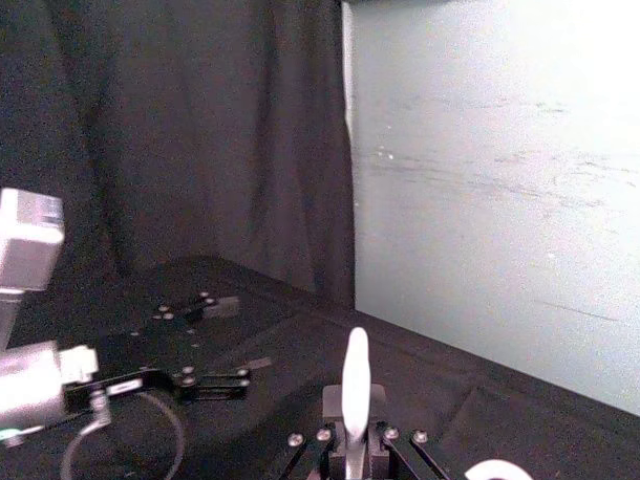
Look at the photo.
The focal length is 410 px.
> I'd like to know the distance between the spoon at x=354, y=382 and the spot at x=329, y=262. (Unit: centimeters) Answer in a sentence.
The segment joining the spoon at x=354, y=382 and the spot at x=329, y=262 has a length of 81.2 centimeters.
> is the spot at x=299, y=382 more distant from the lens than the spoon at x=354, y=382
yep
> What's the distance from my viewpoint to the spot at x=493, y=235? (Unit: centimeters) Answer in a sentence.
The distance between the lens and the spot at x=493, y=235 is 75.8 centimeters.
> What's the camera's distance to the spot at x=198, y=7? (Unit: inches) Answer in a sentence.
Looking through the camera, the spot at x=198, y=7 is about 27.4 inches away.
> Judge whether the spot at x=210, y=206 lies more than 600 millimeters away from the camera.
yep
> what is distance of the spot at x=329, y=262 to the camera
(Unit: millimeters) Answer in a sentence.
The distance between the lens and the spot at x=329, y=262 is 955 millimeters.
